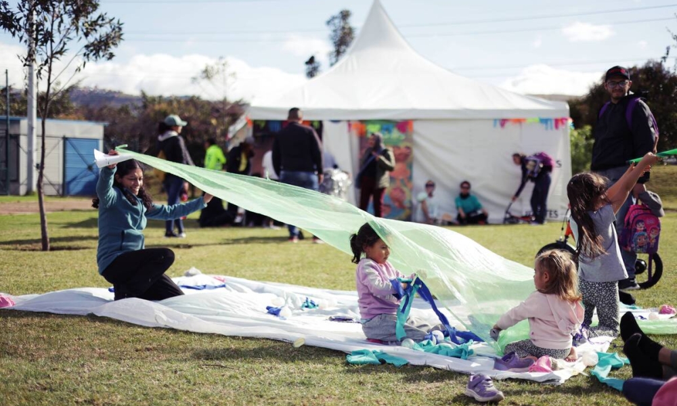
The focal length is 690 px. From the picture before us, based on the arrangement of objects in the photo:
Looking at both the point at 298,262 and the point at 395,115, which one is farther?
the point at 395,115

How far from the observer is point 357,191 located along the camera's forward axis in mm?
14602

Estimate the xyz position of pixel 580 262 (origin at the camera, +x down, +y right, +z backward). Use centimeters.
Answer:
(42, 172, -490)

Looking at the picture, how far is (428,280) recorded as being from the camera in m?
4.58

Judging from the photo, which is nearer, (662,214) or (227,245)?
(662,214)

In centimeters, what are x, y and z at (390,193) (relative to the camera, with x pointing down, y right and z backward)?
(-21, 111, -1466)

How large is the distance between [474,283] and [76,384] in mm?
2497

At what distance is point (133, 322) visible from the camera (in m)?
5.03

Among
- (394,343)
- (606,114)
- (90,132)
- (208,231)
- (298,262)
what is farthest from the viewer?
(90,132)

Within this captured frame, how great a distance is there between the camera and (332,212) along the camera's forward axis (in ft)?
17.0

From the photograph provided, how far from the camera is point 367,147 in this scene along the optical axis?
544 inches

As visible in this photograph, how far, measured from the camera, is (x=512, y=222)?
14375 millimetres

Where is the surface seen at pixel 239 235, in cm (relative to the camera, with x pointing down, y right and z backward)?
(56, -171, -1197)

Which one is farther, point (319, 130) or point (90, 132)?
point (90, 132)

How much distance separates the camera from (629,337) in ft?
11.5

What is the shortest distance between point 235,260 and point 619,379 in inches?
234

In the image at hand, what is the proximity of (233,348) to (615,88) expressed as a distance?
4.18 m

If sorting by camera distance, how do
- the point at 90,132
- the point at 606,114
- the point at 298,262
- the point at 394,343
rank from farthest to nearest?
the point at 90,132, the point at 298,262, the point at 606,114, the point at 394,343

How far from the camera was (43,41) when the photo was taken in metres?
8.84

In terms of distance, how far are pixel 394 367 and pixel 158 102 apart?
40.2 metres

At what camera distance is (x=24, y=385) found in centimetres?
352

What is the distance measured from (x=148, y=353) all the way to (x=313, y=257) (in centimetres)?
494

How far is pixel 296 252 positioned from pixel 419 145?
588cm
